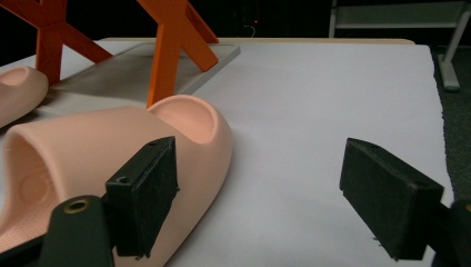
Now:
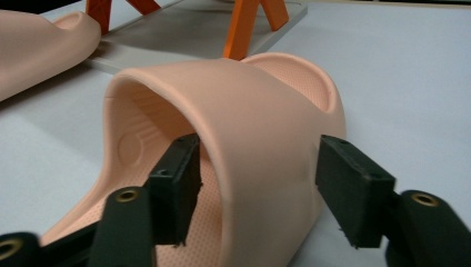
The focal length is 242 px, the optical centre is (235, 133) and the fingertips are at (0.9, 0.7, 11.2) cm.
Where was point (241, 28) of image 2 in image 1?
[162, 74]
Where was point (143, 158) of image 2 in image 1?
[49, 195]
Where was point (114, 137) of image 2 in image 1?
[15, 180]
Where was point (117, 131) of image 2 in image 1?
[17, 175]
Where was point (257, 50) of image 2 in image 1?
[184, 91]
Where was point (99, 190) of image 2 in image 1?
[1, 226]
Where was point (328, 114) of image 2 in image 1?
[203, 144]
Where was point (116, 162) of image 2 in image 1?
[17, 202]
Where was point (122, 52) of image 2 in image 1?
[68, 100]
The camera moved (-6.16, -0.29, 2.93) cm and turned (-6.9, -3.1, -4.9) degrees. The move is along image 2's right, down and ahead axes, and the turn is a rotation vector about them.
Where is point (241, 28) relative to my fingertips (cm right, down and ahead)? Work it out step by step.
In image 1: (162, 74)
Lens distortion: small
Without the rotation = (162, 74) rotated by (6.9, 3.1, 4.9) degrees = (180, 37)
Disparity in x = 180 − 241 = -61 px
Pixels from centre = 180 − 235 = -55 px
Depth = (focal length × move right − pixels from centre × move ahead) ÷ disparity = (242 × (-6.16) − (-55) × 2.93) ÷ (-61) = (-1490.72 − (-161.15)) ÷ (-61) = -1329.57 ÷ (-61) = 21.8 cm
Right of the camera = (x − centre x) × depth ÷ focal length = (241 − 235) × 21.8 ÷ 242 = 0.5 cm
Down from the camera = (y − centre y) × depth ÷ focal length = (28 − 133) × 21.8 ÷ 242 = -9.5 cm
Offset = (right, down, depth) − fingertips = (0.5, -9.5, 21.8) − (0.9, 0.7, 11.2) = (-0.4, -10.2, 10.6) cm
Between the fingers? no
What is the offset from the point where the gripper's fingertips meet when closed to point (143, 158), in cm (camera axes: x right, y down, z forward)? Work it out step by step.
In image 1: (49, 195)
Lens distortion: small
Without the rotation = (49, 195) rotated by (6.9, 3.1, 4.9) degrees = (69, 148)
Disparity in x = 69 − 143 = -74 px
Pixels from centre = 69 − 235 = -166 px
Depth = (focal length × move right − pixels from centre × move ahead) ÷ disparity = (242 × (-6.16) − (-166) × 2.93) ÷ (-74) = (-1490.72 − (-486.38)) ÷ (-74) = -1004.34 ÷ (-74) = 13.6 cm
Right of the camera = (x − centre x) × depth ÷ focal length = (143 − 235) × 13.6 ÷ 242 = -5.2 cm
Down from the camera = (y − centre y) × depth ÷ focal length = (158 − 133) × 13.6 ÷ 242 = 1.4 cm
Offset = (right, down, depth) − fingertips = (-5.2, 1.4, 13.6) − (0.9, 0.7, 11.2) = (-6.1, 0.7, 2.4) cm
Between the fingers? no
